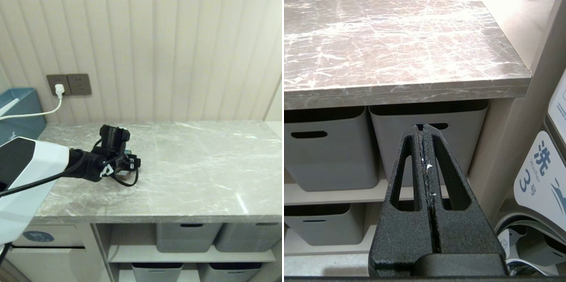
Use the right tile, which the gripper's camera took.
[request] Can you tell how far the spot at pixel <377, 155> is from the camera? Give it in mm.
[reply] 717 millimetres.
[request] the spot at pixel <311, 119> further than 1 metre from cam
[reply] Nope.
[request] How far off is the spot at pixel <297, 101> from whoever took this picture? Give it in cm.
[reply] 37.9 centimetres.
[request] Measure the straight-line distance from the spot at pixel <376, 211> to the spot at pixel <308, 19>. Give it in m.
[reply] 0.824 metres.
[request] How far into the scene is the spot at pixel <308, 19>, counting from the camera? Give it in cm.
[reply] 54.7 centimetres.
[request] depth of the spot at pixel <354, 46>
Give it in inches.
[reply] 18.0 inches.
